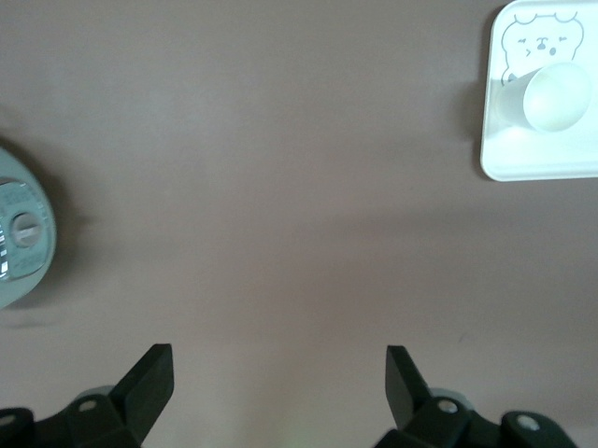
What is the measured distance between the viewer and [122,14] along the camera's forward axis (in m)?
0.444

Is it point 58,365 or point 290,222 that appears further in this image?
point 58,365

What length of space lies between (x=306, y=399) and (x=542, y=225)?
453mm

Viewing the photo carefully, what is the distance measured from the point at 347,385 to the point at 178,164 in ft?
1.421

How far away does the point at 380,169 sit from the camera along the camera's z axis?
498mm

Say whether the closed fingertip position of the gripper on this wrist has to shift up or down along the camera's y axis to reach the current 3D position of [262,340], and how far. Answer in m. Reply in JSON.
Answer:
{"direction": "down", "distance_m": 0.114}

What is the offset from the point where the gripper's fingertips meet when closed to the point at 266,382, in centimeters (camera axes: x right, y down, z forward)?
(-4.7, 18.9, 42.3)

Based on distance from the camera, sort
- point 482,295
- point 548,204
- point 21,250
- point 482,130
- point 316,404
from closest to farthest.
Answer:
point 21,250, point 482,130, point 548,204, point 482,295, point 316,404

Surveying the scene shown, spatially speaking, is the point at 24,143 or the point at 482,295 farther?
the point at 482,295

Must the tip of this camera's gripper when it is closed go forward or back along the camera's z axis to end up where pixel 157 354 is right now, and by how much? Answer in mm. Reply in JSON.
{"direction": "back", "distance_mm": 27}

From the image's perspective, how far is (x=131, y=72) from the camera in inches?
18.18

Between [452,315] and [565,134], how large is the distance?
11.78 inches

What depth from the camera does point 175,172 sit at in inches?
19.54

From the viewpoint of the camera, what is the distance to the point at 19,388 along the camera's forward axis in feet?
1.923

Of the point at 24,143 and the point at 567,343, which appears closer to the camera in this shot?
the point at 24,143

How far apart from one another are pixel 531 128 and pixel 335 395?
48.0cm

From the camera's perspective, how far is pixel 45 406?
59.6cm

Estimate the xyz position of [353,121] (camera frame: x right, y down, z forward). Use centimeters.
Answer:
(6.9, -14.2, 48.1)

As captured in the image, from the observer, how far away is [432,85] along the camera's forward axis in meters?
0.470

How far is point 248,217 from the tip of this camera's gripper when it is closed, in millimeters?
364

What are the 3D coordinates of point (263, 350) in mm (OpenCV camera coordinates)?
(-60, 194, 571)

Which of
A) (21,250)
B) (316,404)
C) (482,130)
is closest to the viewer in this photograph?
(21,250)

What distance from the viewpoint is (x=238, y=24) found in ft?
1.472

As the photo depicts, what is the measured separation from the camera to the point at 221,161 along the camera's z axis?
0.493 metres

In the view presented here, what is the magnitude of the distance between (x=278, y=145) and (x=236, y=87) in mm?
91

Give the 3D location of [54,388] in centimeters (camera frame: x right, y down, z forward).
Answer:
(-40.4, 26.3, 58.7)

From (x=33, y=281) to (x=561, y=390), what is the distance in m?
0.825
